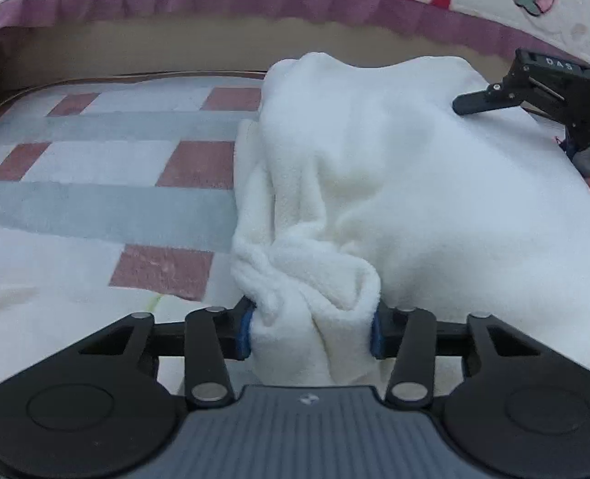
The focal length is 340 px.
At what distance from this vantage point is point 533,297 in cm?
10.9

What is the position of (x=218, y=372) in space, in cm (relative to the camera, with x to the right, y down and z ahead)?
(-1.7, 3.0, 7.1)

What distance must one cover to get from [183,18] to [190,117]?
0.554 feet

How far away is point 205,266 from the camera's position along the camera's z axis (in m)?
0.22

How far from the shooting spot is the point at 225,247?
0.754ft

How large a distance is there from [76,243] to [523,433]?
27.7 centimetres

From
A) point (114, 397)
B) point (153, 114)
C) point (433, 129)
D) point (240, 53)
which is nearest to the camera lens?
point (114, 397)

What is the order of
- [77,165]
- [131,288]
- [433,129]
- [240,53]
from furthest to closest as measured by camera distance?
[240,53], [77,165], [131,288], [433,129]

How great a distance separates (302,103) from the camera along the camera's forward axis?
191mm

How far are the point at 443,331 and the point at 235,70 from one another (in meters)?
0.45

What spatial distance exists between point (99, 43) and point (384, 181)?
1.624 ft

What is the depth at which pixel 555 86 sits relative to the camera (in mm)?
162

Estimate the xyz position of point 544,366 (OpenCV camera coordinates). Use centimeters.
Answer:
(5.7, 3.1, 6.0)

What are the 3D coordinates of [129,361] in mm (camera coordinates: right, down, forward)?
(-38, 29, 70)

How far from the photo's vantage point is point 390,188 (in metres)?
0.15

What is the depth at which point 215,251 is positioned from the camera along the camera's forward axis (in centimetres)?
22.7

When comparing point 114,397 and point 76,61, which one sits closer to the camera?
point 114,397

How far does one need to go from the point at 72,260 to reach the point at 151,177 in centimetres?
10.2

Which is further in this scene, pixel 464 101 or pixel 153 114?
pixel 153 114

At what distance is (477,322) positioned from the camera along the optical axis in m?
0.09

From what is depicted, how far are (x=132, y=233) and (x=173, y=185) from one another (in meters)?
0.06

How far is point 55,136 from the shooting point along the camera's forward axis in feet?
1.07

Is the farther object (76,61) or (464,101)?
(76,61)
